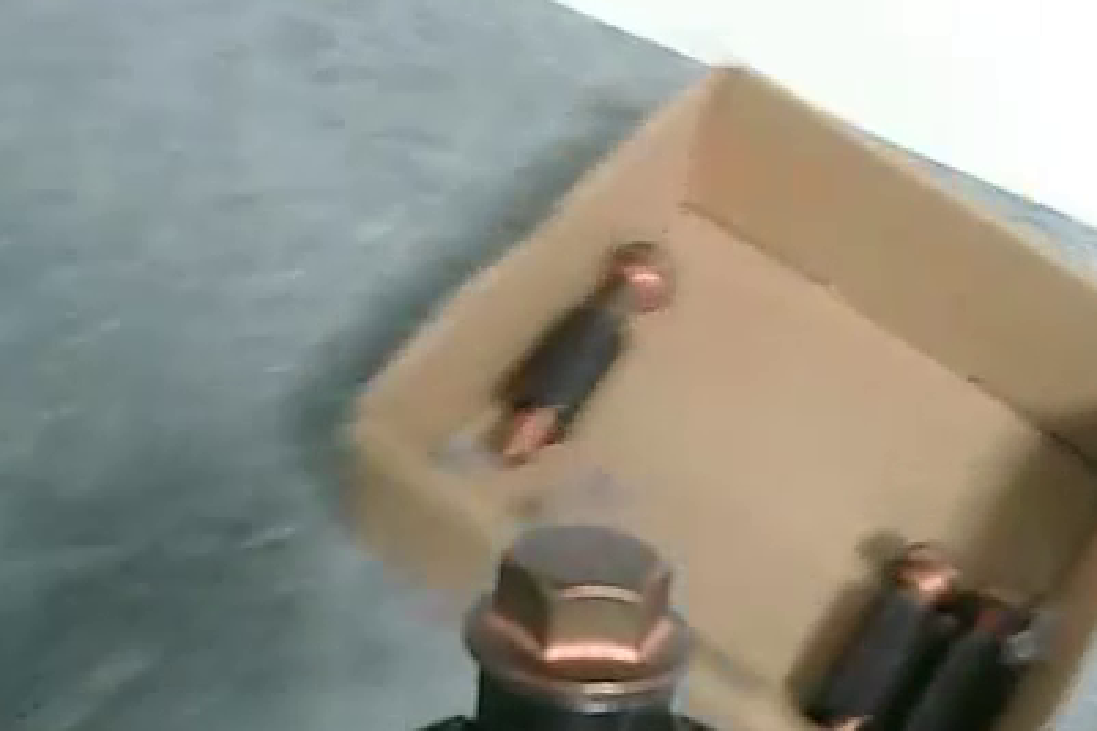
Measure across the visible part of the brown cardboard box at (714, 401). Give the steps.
Actual size: about 15.4 cm
Endpoints: (497, 264), (1090, 637)
Size in the image = sqrt((1090 - 497)^2 + (637 - 264)^2) = 701 px
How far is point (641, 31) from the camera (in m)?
0.395
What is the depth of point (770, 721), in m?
0.234
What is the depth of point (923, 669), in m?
0.286
